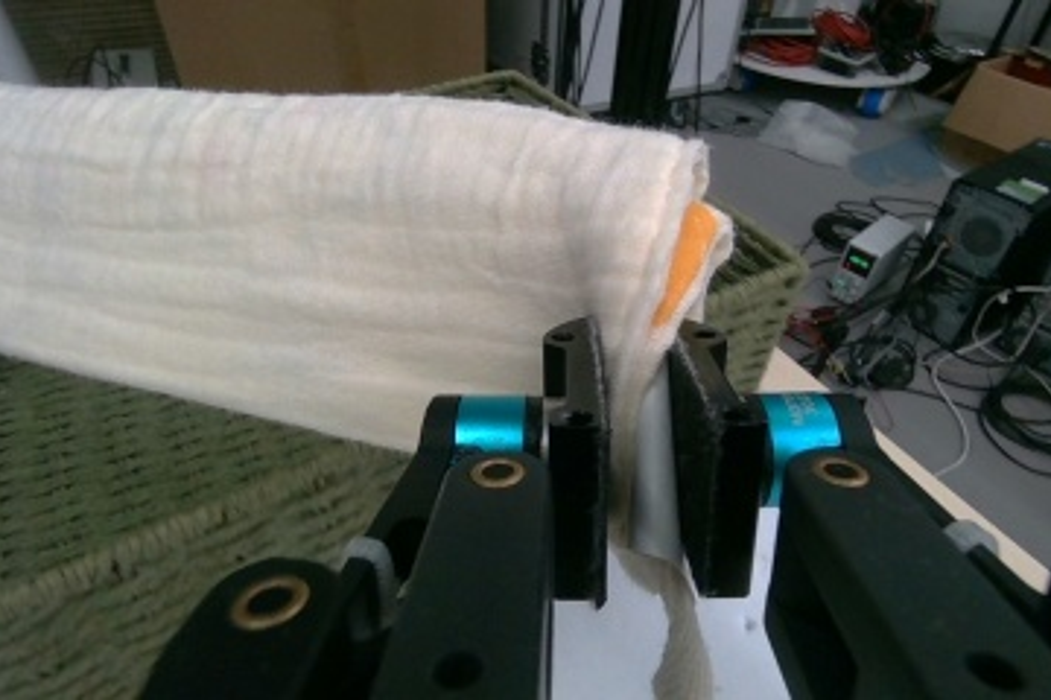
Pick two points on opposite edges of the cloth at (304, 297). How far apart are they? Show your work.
Physical size ≈ 8.7 cm
Edge pixels: (274, 417), (355, 97)
Size in the image = √((355 - 274)² + (417 - 97)²) = 330 px
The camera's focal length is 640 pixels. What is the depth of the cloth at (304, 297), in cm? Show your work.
Distance = focal length · physical size / size in the image = 640 · 8.7 / 330 = 16.9 cm
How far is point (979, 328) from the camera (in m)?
1.400
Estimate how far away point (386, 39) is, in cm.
156.0
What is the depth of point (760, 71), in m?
2.513
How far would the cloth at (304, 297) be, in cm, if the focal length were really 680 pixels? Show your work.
Distance = focal length · physical size / size in the image = 680 · 8.7 / 330 = 17.9 cm
